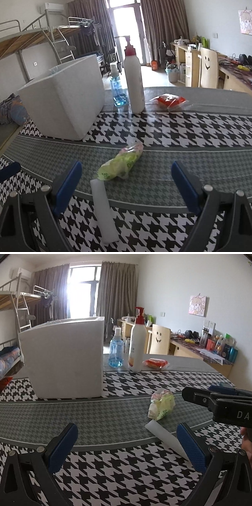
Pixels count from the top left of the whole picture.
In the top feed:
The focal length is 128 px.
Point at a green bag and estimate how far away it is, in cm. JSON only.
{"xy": [121, 165], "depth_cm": 17.4}
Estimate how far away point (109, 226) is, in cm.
12.9
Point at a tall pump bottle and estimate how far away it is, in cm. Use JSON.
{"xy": [134, 83], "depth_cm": 27.9}
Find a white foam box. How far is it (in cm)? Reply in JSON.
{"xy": [66, 106], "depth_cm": 22.5}
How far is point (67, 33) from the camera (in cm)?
220.1
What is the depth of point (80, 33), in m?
2.78
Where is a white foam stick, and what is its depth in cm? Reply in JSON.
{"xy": [104, 210], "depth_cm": 14.9}
